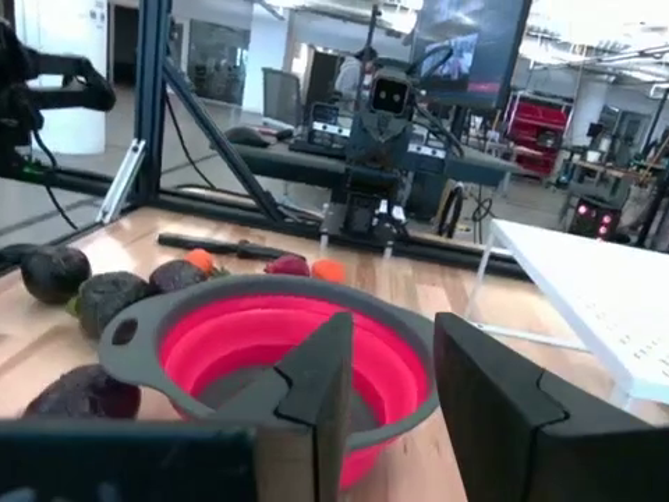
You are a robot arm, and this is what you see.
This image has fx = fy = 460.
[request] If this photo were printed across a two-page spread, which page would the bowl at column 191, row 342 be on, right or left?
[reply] left
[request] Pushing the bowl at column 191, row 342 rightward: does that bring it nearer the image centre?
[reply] yes
